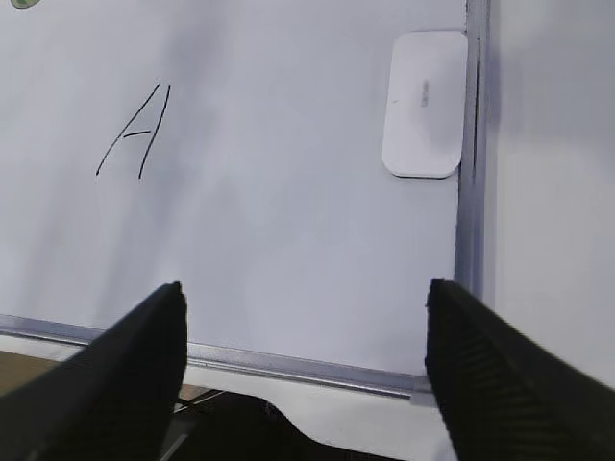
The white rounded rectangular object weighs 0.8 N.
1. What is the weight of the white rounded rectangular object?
It weighs 0.8 N.
2. Quick one: fingertip distance to the eraser near [425, 103]? No need to be exact.
The distance from the fingertips to the eraser near [425, 103] is 298mm.
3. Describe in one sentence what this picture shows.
A pale, whiteboard-like surface with metal edging has a letter A drawn on it in black and a white rounded rectangular object resting on it, with two dark gripper fingers in the foreground.
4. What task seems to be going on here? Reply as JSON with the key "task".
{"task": "writing on or wiping a whiteboard"}
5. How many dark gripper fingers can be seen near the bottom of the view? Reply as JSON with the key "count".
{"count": 2}
